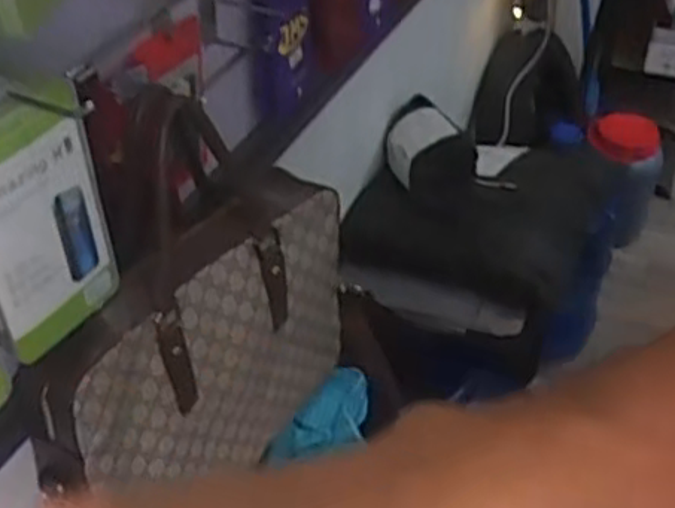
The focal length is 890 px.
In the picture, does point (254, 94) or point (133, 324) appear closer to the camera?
point (133, 324)

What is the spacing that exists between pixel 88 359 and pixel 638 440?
44.6 centimetres

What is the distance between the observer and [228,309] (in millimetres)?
756

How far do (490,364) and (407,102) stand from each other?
1.350 ft

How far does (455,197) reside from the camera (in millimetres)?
1299

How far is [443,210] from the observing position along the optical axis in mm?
1288

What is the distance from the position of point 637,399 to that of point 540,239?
1.008 meters

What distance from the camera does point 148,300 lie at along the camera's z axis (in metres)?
0.672

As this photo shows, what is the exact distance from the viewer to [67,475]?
68.9cm

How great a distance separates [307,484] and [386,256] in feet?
3.545

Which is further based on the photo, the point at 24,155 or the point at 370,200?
the point at 370,200

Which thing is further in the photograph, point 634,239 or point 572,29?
point 634,239

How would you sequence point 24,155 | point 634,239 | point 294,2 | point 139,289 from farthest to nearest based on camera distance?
point 634,239 > point 294,2 > point 139,289 > point 24,155

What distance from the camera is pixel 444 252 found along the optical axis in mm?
1290

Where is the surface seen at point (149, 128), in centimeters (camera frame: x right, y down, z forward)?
(-13.8, -9.2, 64.9)

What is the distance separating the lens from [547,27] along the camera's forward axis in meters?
1.769

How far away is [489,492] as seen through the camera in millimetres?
252

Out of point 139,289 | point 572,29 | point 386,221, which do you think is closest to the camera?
point 139,289

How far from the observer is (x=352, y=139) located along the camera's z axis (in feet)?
4.310

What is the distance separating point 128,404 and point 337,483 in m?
0.470

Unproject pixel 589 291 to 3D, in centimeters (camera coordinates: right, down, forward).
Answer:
(45.1, 6.7, 159.8)

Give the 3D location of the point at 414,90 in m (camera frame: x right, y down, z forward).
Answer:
(0.115, -0.243, 1.316)

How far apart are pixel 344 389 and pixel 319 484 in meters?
0.831
